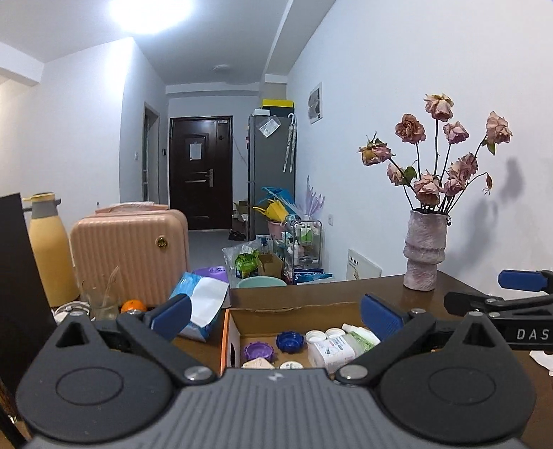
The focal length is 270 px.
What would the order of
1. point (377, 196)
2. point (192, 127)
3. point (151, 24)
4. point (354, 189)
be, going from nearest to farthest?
point (377, 196), point (354, 189), point (151, 24), point (192, 127)

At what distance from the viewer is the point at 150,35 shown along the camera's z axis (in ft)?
7.169

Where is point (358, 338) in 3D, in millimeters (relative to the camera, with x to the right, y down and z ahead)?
(161, 223, 472)

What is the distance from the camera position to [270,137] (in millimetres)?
3078

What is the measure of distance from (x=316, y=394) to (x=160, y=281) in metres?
0.607

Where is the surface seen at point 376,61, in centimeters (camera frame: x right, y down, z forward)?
(56.2, -92.2, 122.0)

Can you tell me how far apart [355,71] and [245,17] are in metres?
1.529

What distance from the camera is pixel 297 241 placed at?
89.53 inches

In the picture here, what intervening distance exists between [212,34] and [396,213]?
280.0 centimetres

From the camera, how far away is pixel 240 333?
508mm

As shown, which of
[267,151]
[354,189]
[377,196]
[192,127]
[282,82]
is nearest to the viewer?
[377,196]

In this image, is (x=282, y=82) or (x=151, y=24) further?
(x=282, y=82)

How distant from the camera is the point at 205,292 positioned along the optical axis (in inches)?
20.84

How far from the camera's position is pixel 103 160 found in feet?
7.596

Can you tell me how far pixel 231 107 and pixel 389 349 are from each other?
5.027 m

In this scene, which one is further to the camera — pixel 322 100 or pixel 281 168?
pixel 281 168

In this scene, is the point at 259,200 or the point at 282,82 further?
the point at 282,82

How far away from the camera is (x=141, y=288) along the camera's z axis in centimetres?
56.8

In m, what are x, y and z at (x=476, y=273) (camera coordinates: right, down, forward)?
(0.668, 0.158, 0.694)

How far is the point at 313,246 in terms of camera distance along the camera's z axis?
2300 millimetres

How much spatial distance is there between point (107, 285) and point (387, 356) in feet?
2.069

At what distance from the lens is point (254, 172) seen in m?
3.120

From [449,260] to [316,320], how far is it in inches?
25.43
